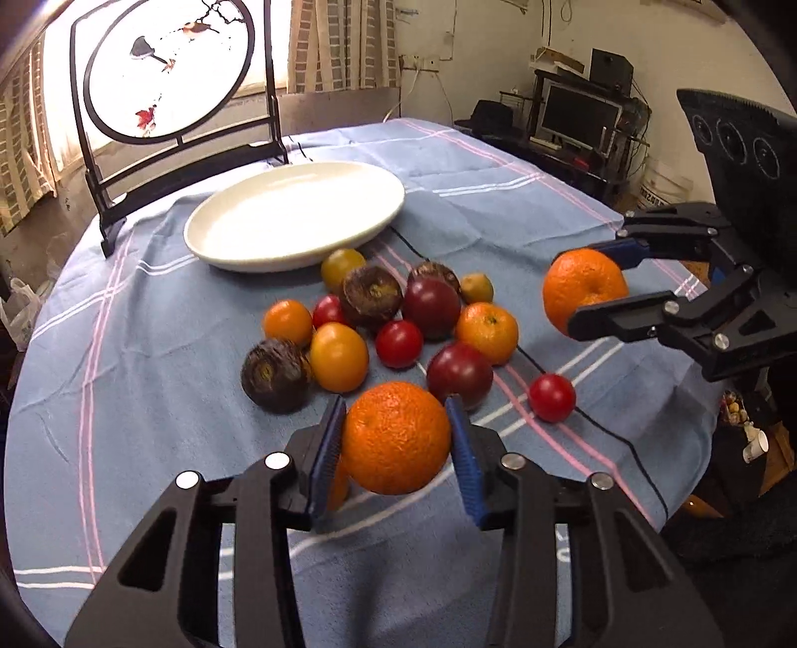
- Depth-wise, the white plate @ column 286, row 217 or the monitor @ column 574, row 115: which comes first?
A) the white plate B) the monitor
- A
- Which sits further from the lens, the little fruit @ column 433, row 304 or the large round orange @ column 397, row 430?
A) the large round orange B) the little fruit
- B
- Would a ruler show the little fruit @ column 433, row 304 as wider than 0.73 inches?
A) No B) Yes
- B
